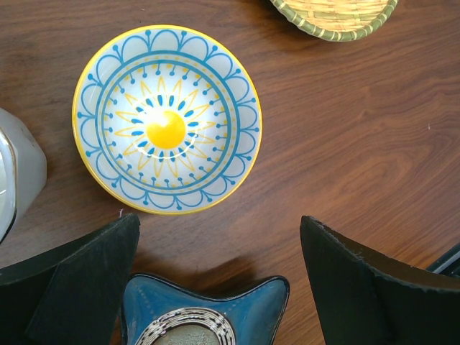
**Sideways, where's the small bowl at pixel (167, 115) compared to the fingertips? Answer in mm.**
Left: 44 mm.

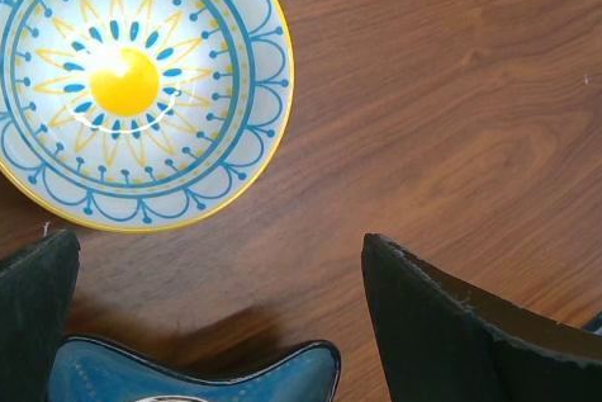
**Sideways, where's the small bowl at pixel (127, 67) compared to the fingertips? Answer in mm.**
Left: 44 mm.

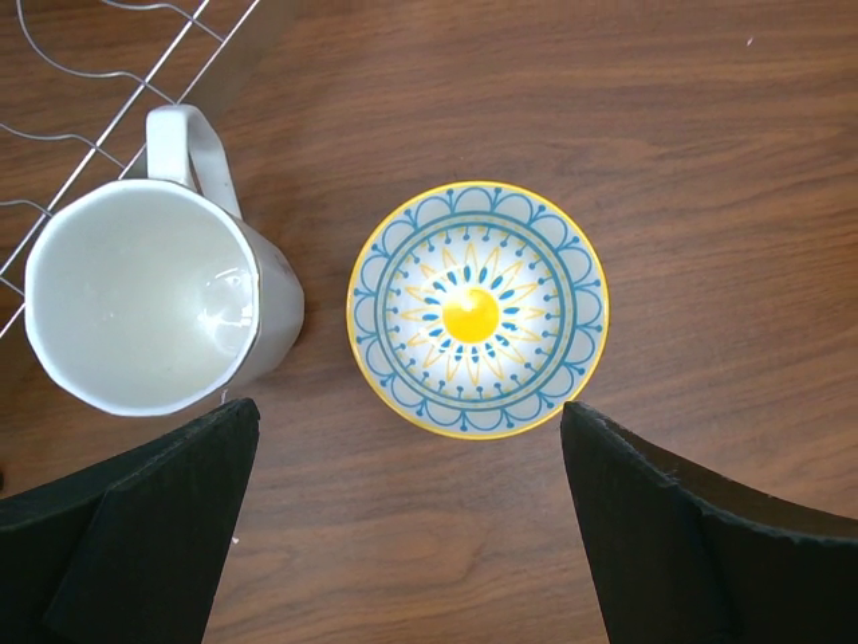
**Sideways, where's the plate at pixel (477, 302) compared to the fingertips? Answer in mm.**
Right: 31 mm.

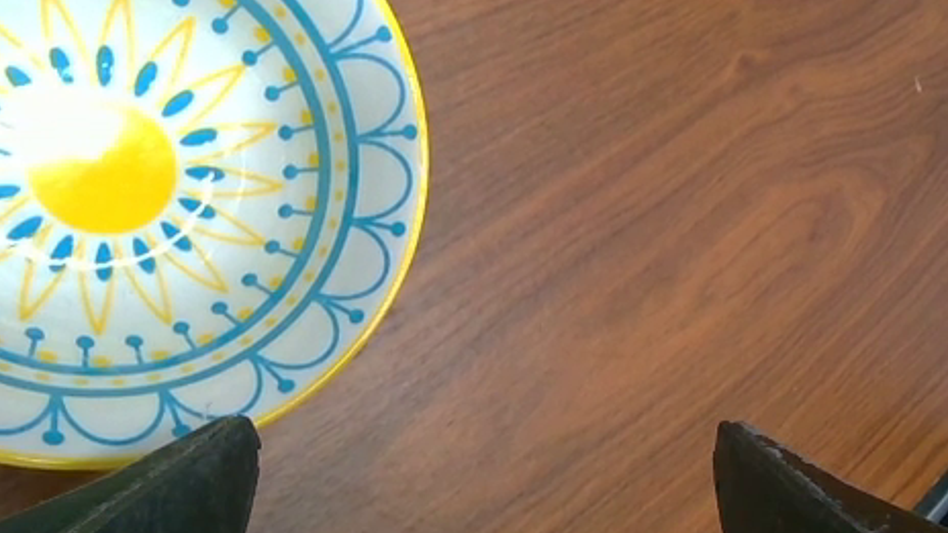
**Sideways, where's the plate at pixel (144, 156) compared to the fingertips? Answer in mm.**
Left: 81 mm.

